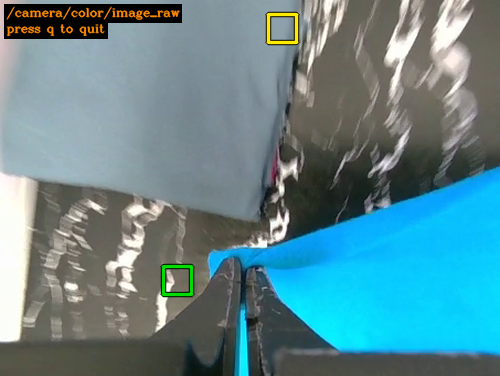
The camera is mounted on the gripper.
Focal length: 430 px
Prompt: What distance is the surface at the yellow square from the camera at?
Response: 13.8 in

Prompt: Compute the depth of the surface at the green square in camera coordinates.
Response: 15.5 in

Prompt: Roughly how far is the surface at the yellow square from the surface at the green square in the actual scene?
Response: 9.3 in

